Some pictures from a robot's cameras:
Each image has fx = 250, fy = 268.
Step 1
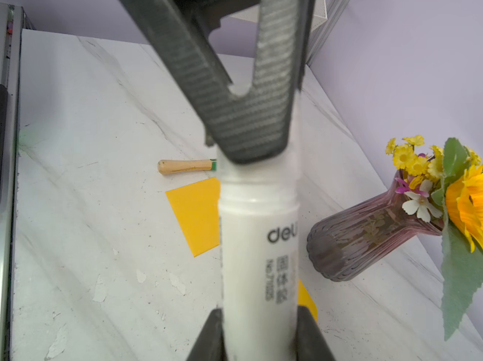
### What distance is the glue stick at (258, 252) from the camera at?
It's about 6.9 cm away.

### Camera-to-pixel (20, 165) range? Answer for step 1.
The camera is 36.1 cm from pixel (20, 165).

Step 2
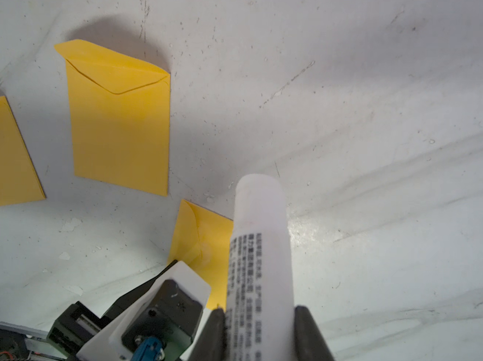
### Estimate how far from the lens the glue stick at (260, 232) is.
That's 9.1 cm.

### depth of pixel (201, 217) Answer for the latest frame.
Somewhere near 25.5 cm.

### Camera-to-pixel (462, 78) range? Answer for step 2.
About 16.6 cm from the camera.

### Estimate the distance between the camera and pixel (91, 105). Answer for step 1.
45.2 cm from the camera.

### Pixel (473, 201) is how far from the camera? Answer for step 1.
Estimated at 23.0 cm.

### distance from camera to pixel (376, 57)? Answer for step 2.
17.8 cm.

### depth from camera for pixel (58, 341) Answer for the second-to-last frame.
That's 28.0 cm.

